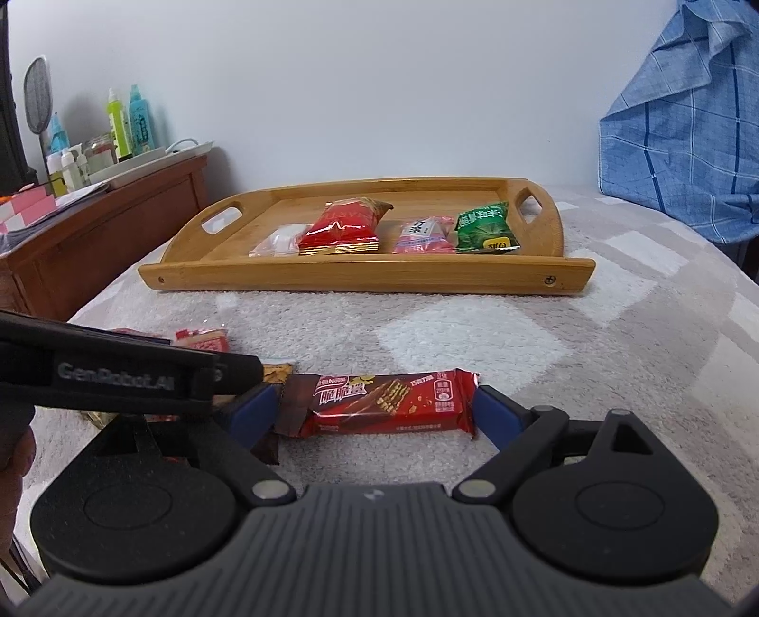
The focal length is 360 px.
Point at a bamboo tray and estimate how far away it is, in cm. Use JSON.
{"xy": [199, 251], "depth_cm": 32.9}
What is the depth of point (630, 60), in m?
0.420
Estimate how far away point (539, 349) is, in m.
0.184
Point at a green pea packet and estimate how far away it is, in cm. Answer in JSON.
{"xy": [483, 230], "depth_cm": 24.7}
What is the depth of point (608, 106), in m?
0.491
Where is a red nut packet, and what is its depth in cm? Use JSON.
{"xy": [417, 401], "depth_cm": 14.0}
